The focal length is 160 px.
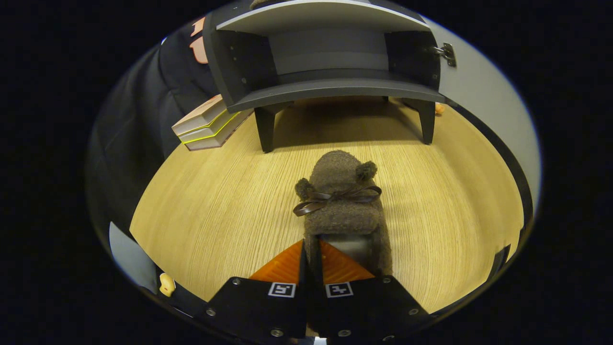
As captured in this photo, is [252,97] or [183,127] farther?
[183,127]

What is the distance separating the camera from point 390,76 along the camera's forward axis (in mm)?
215

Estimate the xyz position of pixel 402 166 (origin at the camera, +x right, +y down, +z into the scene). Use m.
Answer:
(0.132, -0.021, 0.202)

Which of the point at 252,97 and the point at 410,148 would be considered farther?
the point at 410,148

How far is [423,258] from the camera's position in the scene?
111 millimetres

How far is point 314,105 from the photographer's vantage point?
401 mm

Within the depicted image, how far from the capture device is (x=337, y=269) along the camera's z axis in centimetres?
8.7

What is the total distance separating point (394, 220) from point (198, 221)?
0.908 ft

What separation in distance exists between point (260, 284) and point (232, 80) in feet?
0.84

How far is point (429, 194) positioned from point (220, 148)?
1.385 feet

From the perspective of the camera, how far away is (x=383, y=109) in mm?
335

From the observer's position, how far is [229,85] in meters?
0.15

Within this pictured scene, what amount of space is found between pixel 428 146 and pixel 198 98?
0.95 m

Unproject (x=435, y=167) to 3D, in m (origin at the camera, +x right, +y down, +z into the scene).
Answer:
(0.191, -0.020, 0.187)

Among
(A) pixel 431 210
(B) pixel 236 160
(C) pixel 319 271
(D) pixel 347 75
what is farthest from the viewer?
(B) pixel 236 160

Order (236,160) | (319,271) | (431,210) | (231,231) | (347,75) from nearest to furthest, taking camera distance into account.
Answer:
(319,271) < (431,210) < (231,231) < (347,75) < (236,160)

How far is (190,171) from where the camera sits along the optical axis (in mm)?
293

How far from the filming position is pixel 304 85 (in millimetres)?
185

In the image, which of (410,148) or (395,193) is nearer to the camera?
(395,193)

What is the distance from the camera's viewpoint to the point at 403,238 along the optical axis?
0.14 meters

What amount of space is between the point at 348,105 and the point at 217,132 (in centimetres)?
34.7

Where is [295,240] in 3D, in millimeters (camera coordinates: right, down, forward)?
(-17, 76, 158)

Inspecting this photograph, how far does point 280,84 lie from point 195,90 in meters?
0.69
